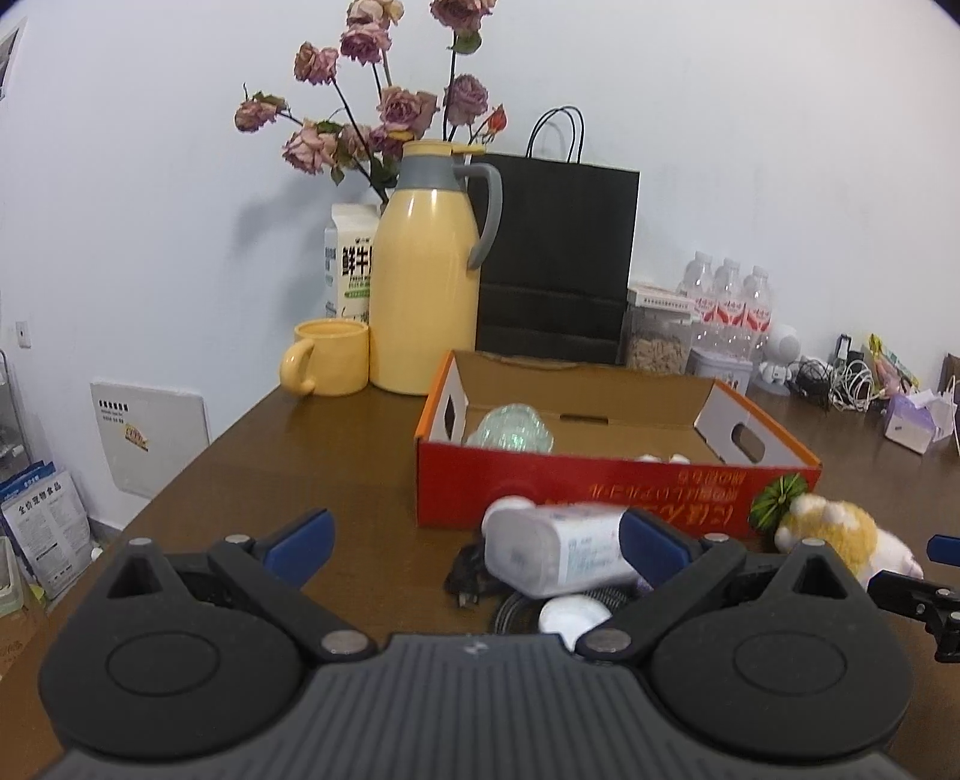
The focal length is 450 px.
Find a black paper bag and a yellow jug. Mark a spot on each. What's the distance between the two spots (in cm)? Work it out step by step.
Black paper bag: at (555, 269), depth ≈ 63.0 cm
Yellow jug: at (428, 248), depth ≈ 48.7 cm
Gap in the image plane ≈ 17.1 cm
Depth gap = 63.0 − 48.7 = 14.3 cm
Total distance = √(gap in the image plane² + depth gap²) = √(17.1² + 14.3²) = 22.3 cm
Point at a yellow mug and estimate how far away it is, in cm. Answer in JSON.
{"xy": [328, 359], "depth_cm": 50.6}
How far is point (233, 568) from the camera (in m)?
0.077
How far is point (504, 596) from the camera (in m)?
0.254
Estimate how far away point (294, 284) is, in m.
0.764
